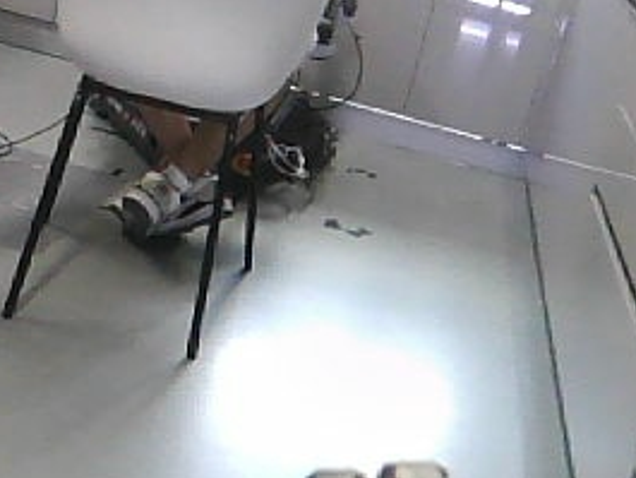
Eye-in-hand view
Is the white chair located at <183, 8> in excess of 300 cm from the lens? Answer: no
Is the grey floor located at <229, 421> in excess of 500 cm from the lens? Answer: no
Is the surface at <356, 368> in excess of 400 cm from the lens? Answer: no
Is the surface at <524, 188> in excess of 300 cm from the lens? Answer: yes
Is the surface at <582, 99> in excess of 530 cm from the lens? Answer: no
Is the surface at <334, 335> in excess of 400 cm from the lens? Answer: no
